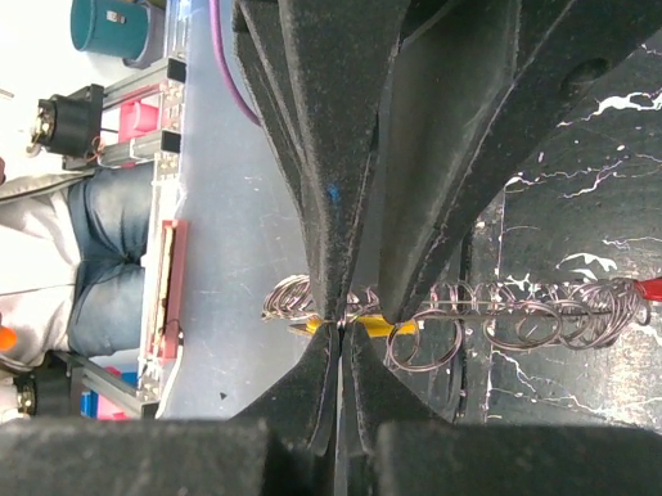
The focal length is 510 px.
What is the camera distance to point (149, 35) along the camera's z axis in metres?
2.055

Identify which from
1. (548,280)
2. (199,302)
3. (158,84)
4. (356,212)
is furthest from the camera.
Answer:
(158,84)

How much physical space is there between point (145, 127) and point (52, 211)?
0.317 m

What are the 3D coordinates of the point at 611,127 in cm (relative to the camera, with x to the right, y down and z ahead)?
(18.9, -8.1, 33.4)

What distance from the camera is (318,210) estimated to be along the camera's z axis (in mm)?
104

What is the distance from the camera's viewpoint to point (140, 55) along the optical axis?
2077 millimetres

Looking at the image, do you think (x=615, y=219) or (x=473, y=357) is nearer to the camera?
(x=615, y=219)

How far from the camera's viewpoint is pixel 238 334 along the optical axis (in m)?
0.633

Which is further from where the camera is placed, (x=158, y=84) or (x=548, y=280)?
(x=158, y=84)

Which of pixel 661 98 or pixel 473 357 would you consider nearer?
pixel 661 98

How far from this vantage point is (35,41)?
197.7 centimetres

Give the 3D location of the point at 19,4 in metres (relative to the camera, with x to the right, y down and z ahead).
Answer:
(-1.157, -0.905, 1.934)

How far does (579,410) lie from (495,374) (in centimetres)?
6.4

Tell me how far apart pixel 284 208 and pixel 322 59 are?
509 mm

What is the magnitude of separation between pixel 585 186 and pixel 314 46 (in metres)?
0.323

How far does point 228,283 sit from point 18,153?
57.3 centimetres

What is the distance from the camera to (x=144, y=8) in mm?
2058

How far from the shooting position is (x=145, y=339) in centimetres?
77.9

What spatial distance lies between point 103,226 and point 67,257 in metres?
0.088

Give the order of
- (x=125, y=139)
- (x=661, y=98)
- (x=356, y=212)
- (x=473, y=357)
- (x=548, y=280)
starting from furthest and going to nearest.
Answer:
(x=125, y=139)
(x=473, y=357)
(x=548, y=280)
(x=661, y=98)
(x=356, y=212)

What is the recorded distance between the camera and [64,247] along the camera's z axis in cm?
98.2

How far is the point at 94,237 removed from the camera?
3.300 feet

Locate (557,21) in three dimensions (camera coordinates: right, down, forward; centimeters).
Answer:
(3.4, -3.4, 7.5)
